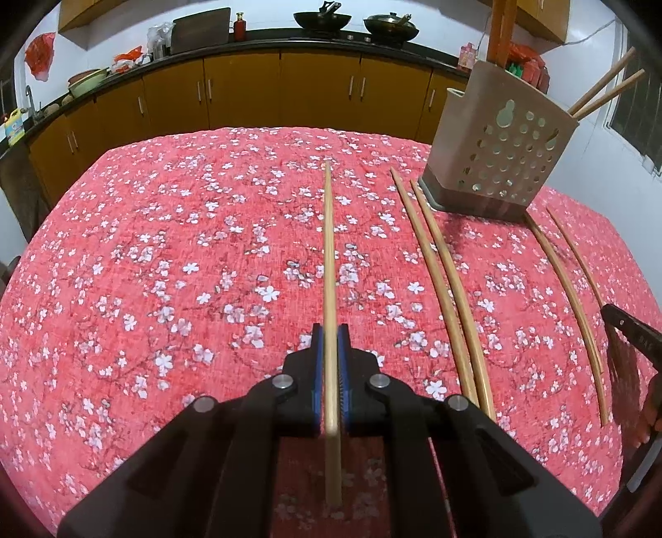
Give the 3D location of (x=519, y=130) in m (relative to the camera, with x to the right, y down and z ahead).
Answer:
(0.157, -0.115, 0.142)

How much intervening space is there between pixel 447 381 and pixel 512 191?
0.20m

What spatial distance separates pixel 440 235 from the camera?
0.18 metres

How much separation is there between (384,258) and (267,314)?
0.09m

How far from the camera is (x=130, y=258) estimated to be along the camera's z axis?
0.476 ft

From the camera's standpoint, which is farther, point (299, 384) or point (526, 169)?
point (526, 169)

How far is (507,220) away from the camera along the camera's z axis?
22.6 centimetres

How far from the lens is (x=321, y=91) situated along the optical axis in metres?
1.02

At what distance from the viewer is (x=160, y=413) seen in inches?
3.54

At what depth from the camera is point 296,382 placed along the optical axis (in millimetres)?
76

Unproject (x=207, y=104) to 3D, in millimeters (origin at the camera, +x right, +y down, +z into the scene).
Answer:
(-620, -837, 975)

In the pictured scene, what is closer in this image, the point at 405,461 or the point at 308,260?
the point at 405,461

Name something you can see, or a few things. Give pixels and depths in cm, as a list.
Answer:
- red floral tablecloth (165, 269): 14.3 cm
- beige perforated utensil holder (496, 152): 16.4 cm
- wooden chopstick (328, 248): 16.5 cm

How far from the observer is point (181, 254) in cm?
15.3

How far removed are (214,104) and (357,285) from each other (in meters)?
1.33

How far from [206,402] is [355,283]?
11.0cm

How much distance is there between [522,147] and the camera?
0.15m

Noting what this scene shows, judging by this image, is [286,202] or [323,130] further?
[323,130]
